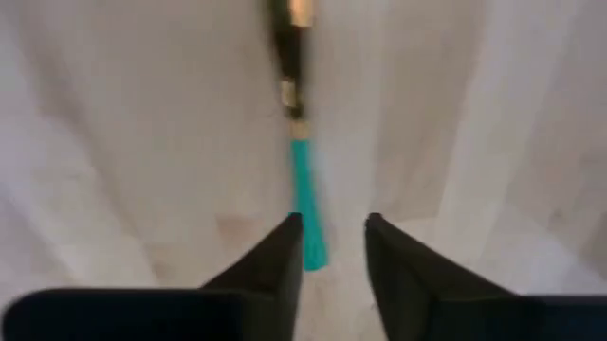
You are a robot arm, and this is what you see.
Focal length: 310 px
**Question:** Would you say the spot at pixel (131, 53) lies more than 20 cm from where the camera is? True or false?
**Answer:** False

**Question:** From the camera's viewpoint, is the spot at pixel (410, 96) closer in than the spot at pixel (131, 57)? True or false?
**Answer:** False

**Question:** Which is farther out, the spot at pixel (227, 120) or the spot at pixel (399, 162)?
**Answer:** The spot at pixel (399, 162)

